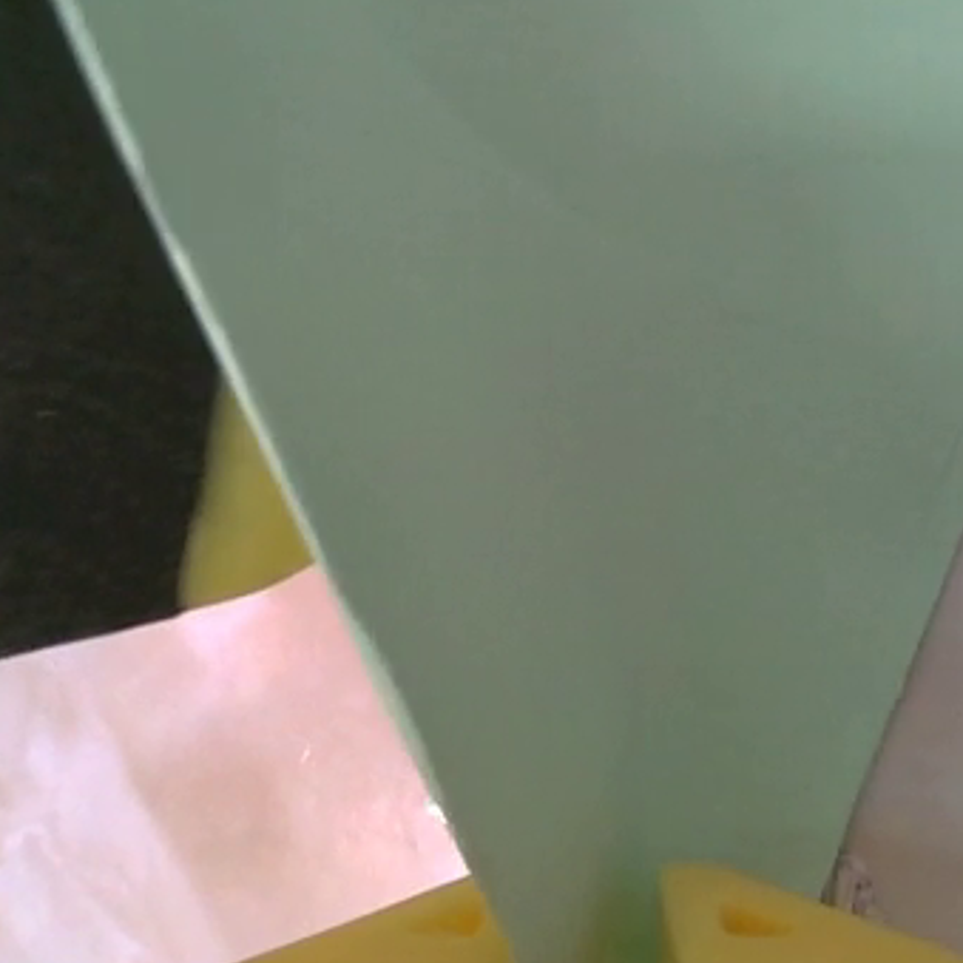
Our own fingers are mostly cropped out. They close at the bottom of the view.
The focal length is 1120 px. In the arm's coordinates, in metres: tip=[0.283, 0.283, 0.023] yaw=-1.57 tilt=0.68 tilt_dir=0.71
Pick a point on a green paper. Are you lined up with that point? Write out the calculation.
Green paper: pixel (615, 163)
Where the gripper would land if lowered straight down: (608, 917)
Error right in the picture ~ 0.004 m
Error up in the picture ~ 0.062 m
Picture right, in the arm's axes = (cos(yaw), sin(yaw)) = (cos(-1.57), sin(-1.57)) = (0.001, -1.000)
Picture up, in the arm's axes = (-sin(yaw), cos(yaw)) = (1.000, 0.001)
Move = error right * picture right + error up * picture up = 0.004 * (0.001, -1.000) + 0.062 * (1.000, 0.001) = (0.062, -0.004) m
Target = tip + move = (0.283, 0.283) + (0.062, -0.004) = (0.345, 0.279) m
Length of the move = sqrt(0.062**2 + (-0.004)**2) = 0.062 m
Lined up (within 0.02 m)? 0.062 >= 0.02, so no
